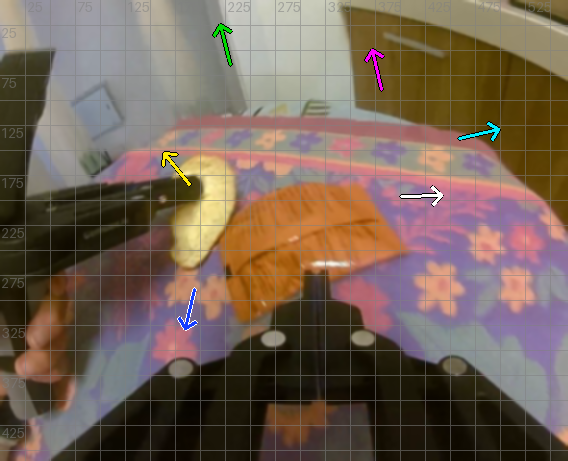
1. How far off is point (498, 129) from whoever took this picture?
About 12.0 inches
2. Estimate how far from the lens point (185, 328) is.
About 6.7 inches
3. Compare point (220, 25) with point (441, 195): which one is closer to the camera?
Point (441, 195)
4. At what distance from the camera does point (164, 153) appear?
About 12.5 inches
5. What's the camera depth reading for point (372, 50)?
About 19.1 inches
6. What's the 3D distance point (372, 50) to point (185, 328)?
About 22.6 inches
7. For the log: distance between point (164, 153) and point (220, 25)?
About 14.8 inches
